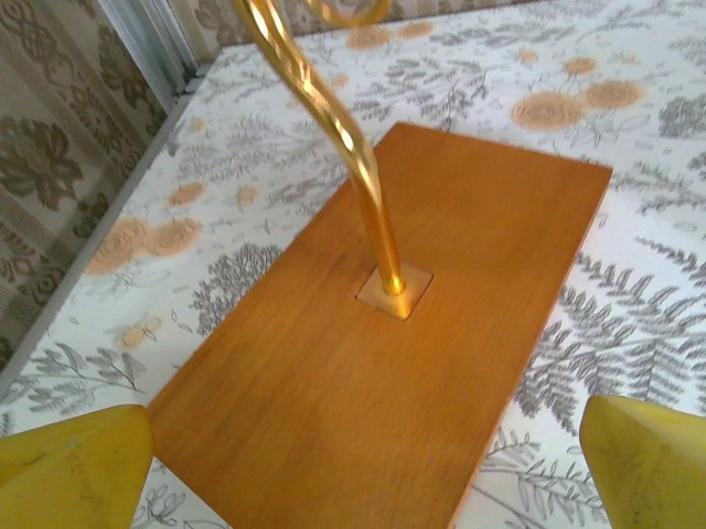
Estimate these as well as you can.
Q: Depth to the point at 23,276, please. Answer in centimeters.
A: The point at 23,276 sits about 31 cm away.
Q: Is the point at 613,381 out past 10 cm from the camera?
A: yes
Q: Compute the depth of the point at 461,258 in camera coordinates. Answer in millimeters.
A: That's 189 mm.
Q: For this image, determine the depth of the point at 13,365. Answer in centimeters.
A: It's roughly 23 cm from the lens.
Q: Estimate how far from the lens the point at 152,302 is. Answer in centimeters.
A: Depth: 23 cm.
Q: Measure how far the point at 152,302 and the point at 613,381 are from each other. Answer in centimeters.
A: They're about 22 cm apart.
